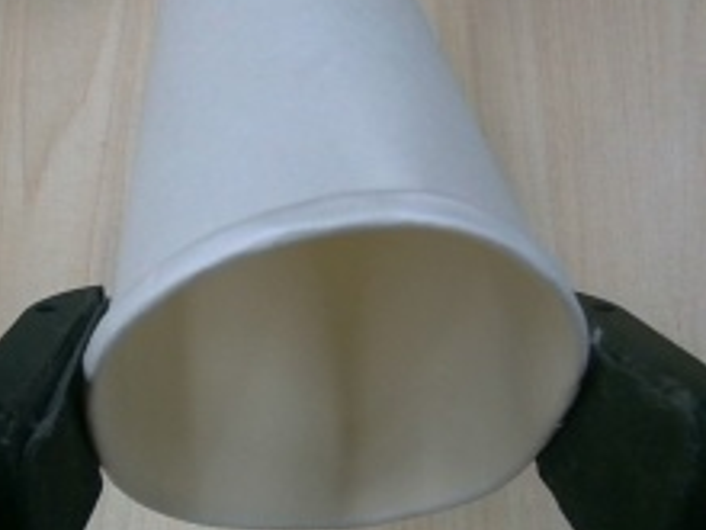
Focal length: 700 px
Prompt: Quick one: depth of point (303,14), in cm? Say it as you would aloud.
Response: nine centimetres

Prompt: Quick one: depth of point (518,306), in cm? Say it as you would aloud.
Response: seven centimetres

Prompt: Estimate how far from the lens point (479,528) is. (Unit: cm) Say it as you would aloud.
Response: seventeen centimetres

